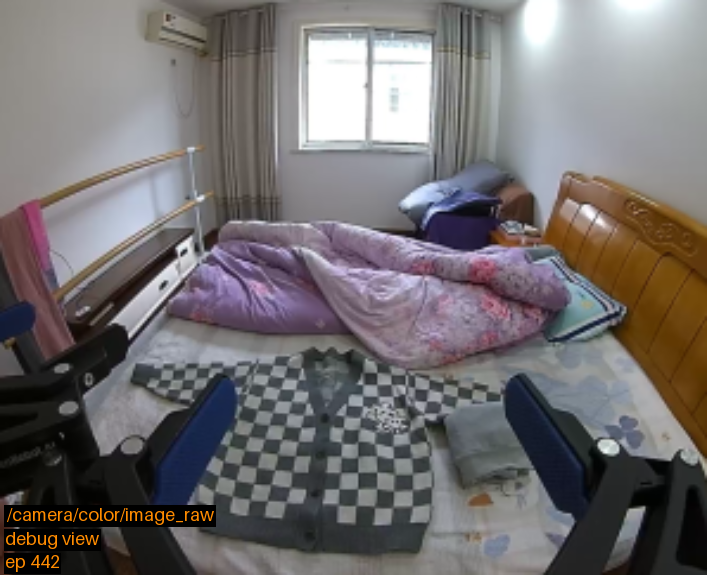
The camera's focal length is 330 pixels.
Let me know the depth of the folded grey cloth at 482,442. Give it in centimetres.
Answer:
71 cm
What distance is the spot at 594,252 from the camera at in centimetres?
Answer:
135 cm
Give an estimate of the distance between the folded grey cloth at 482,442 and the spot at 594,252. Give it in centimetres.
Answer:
124 cm
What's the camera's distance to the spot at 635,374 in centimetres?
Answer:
91 cm
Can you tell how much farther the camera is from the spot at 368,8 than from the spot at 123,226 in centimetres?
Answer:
43 cm
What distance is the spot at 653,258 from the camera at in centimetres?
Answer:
94 cm
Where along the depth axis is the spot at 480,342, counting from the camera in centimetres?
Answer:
108 cm
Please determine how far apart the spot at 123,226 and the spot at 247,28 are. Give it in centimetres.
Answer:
236 cm
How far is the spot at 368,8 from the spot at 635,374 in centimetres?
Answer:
374 cm
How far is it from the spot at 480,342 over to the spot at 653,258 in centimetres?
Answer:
85 cm
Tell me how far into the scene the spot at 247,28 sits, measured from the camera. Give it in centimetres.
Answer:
256 cm
